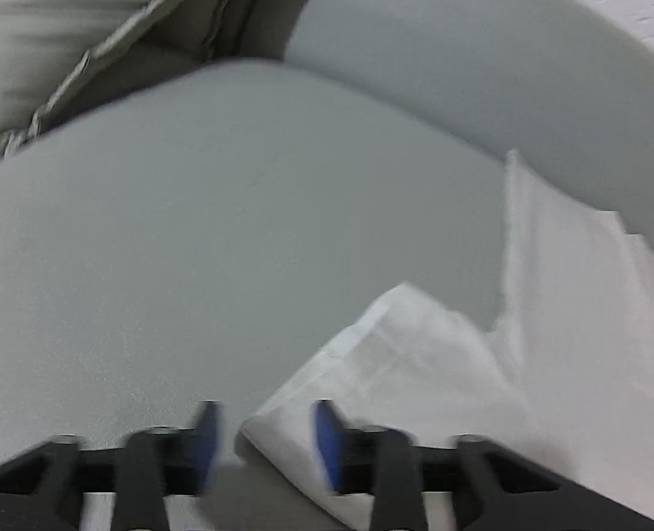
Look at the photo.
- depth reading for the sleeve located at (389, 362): 26.4cm
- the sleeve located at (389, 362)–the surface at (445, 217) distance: 18.6cm
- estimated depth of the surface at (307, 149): 42.3cm
